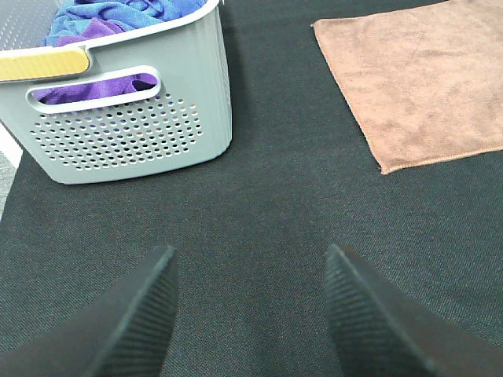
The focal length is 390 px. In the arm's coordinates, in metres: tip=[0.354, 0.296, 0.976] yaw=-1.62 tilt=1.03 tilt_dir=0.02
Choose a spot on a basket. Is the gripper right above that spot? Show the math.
Basket: pixel (134, 133)
Spot straight below the gripper: below the image
Gap right in the image ≈ -0.133 m
Gap up in the image ≈ 0.229 m
Image right, in the arm's axes = (cos(yaw), sin(yaw)) = (cos(-1.62), sin(-1.62)) = (-0.049, -0.999)
Image up, in the arm's axes = (-sin(yaw), cos(yaw)) = (0.999, -0.049)
Move = gap right · image right + gap up · image up = -0.133 · (-0.049, -0.999) + 0.229 · (0.999, -0.049) = (0.235, 0.122) m
New position = tip + move = (0.354, 0.296) + (0.235, 0.122) = (0.589, 0.418) m
Distance to move = √(0.235² + 0.122²) = 0.265 m
Lined up (within 0.02 m)? 0.265 ≥ 0.02, so no
